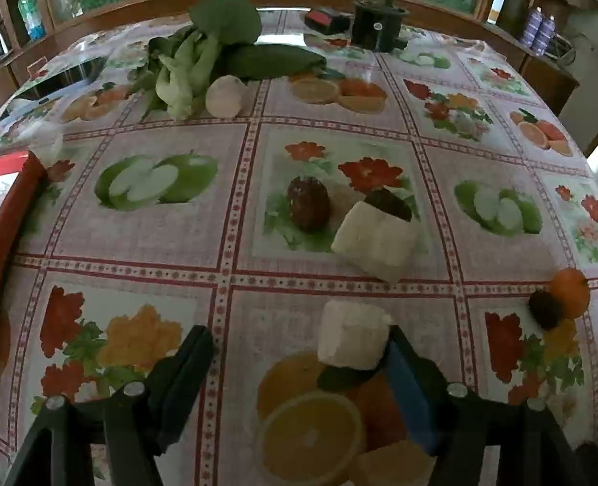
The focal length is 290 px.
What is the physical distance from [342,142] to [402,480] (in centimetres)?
19.9

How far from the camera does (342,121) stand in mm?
204

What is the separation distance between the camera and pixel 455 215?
16.6 centimetres

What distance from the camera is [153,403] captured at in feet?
0.21

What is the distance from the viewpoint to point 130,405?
0.06 m

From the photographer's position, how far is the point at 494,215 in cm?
16.9

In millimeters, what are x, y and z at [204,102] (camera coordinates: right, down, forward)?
(-68, -103, 189)

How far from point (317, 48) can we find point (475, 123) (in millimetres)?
191

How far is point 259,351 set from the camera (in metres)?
0.12

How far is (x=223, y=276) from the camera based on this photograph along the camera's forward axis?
134 millimetres

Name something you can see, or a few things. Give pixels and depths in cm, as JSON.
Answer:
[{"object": "counter", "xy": [185, 253], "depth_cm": 13.9}, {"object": "garlic bulb", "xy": [226, 96], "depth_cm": 18.2}]

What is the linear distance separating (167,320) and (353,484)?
0.11 m

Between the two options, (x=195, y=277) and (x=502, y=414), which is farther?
(x=195, y=277)

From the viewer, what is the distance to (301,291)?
0.13m

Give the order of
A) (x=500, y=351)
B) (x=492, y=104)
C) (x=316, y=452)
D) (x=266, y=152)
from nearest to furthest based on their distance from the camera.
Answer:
(x=316, y=452)
(x=500, y=351)
(x=266, y=152)
(x=492, y=104)

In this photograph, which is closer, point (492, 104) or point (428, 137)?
point (428, 137)

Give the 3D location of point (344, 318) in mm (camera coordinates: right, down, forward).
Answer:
(17, 28, 106)

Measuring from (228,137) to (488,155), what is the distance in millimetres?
209
